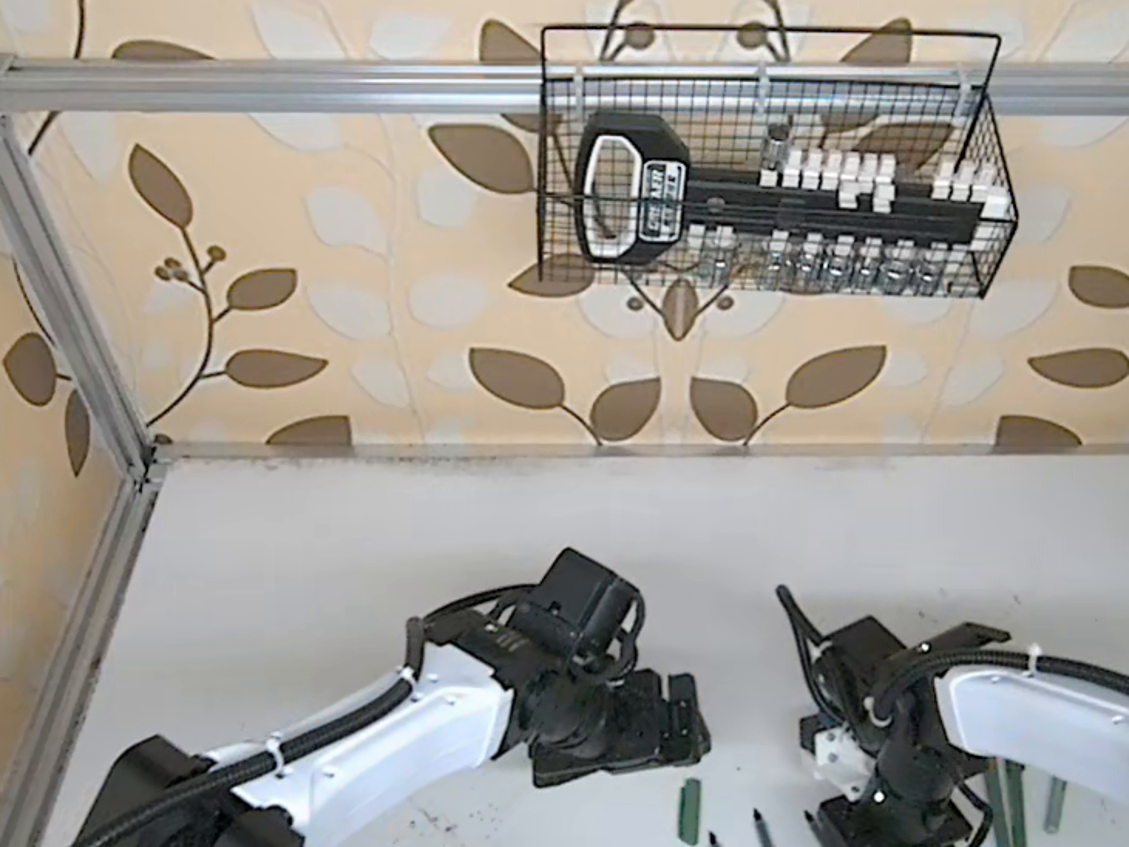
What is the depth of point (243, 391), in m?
1.225
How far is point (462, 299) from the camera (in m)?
1.126
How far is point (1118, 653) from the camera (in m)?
1.064
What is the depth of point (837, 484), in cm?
123.4
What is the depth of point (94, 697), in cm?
107.0
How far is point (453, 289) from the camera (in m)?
1.125
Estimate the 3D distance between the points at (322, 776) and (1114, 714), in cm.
39.8
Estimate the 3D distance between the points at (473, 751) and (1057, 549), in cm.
75.7
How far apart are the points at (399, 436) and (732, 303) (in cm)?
40.1
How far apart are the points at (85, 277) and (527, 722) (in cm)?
75.9
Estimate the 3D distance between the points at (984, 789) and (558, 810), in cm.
36.3
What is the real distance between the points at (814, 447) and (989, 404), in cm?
18.9
